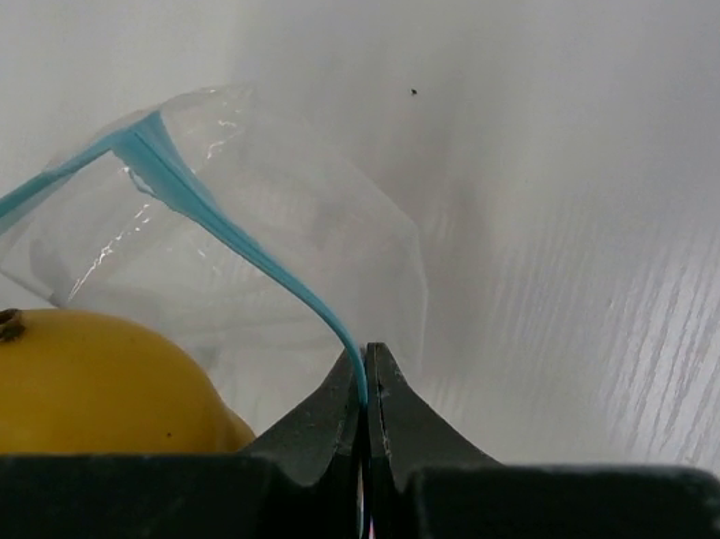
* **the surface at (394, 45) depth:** 22.0 cm.
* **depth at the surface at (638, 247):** 19.5 cm.
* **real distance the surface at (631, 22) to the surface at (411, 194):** 10.2 cm.
